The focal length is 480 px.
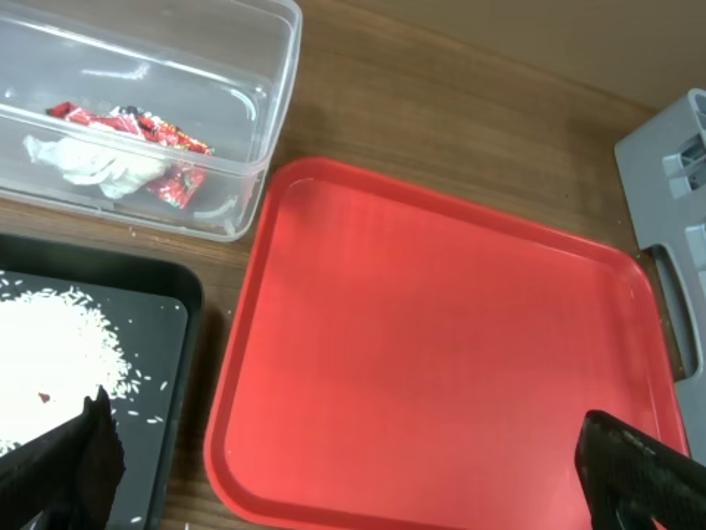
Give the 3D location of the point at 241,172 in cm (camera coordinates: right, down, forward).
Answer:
(-7.1, -5.9, 30.4)

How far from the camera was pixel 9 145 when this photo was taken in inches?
11.98

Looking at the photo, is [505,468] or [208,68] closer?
[505,468]

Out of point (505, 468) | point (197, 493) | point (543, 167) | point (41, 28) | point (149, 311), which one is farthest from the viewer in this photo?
point (543, 167)

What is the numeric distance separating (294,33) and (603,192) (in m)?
0.404

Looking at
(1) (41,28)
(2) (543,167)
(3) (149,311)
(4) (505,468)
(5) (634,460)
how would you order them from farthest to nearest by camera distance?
(2) (543,167) → (1) (41,28) → (4) (505,468) → (3) (149,311) → (5) (634,460)

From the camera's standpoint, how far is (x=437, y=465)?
0.362 metres

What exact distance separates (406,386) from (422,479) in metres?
0.069

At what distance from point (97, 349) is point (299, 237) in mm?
176

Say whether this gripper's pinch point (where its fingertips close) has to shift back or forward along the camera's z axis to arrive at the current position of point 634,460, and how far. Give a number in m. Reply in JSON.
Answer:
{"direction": "back", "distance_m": 0.019}

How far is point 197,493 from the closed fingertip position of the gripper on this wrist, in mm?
260

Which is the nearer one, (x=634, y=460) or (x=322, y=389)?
(x=634, y=460)

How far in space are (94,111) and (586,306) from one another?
491 mm

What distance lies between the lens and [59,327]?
323 millimetres

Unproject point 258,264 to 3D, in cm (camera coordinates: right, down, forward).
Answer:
(-7.6, -0.1, 38.3)

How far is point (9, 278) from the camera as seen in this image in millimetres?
327

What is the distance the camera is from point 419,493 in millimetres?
350

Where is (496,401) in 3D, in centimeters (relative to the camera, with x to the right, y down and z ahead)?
(12.0, 11.4, 40.1)

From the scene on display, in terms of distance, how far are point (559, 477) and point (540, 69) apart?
50.6cm

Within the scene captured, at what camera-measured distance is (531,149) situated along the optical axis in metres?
0.560

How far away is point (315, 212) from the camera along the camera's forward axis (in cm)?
42.8

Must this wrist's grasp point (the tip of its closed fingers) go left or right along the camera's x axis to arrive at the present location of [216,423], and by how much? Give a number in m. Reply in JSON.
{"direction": "left", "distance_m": 0.090}

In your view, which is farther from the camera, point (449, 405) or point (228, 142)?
point (228, 142)

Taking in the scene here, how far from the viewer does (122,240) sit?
14.44 inches

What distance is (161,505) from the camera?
285 mm

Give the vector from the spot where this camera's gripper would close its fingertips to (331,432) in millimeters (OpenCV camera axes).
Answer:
(-14, 88, 255)

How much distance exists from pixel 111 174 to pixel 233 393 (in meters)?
0.188
